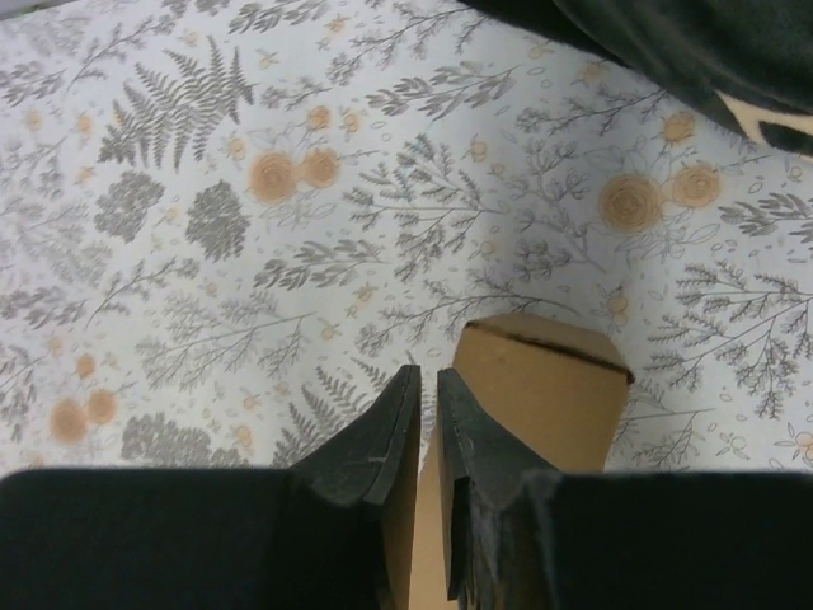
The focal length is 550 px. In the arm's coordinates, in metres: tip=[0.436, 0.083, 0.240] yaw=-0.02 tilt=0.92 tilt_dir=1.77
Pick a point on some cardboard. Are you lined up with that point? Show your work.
Cardboard: pixel (546, 375)
Going straight down, the gripper lands at: (524, 341)
Offset right in the picture: about 0.029 m
Offset up in the picture: about -0.003 m
Picture right, in the arm's axes = (cos(yaw), sin(yaw)) = (cos(-0.02), sin(-0.02)) = (1.000, -0.020)
Picture up, in the arm's axes = (-sin(yaw), cos(yaw)) = (0.020, 1.000)
Move = offset right * picture right + offset up * picture up = 0.029 * (1.000, -0.020) + (-0.003) * (0.020, 1.000) = (0.029, -0.004) m
Goal = tip + move = (0.436, 0.083) + (0.029, -0.004) = (0.465, 0.079) m
Distance to move = sqrt(0.029^2 + (-0.004)^2) = 0.029 m
Lined up (within 0.02 m)? 0.029 >= 0.02, so no
